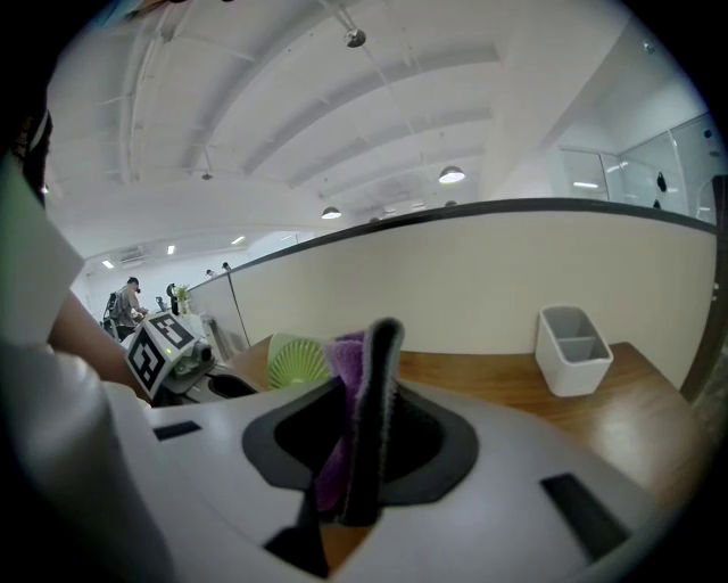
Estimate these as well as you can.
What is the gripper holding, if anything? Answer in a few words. A folded purple and grey cloth
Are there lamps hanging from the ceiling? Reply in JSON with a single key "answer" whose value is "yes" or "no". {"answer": "yes"}
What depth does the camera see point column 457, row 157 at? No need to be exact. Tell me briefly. The depth of point column 457, row 157 is 341 cm.
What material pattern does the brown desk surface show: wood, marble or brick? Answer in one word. Wood
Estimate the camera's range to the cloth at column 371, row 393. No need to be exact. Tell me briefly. The cloth at column 371, row 393 sits 8 cm from the camera.
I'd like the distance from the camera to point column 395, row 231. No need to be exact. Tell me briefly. The estimated depth of point column 395, row 231 from the camera is 31 cm.
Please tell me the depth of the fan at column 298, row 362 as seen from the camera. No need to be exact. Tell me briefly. The z-distance from the camera to the fan at column 298, row 362 is 17 cm.
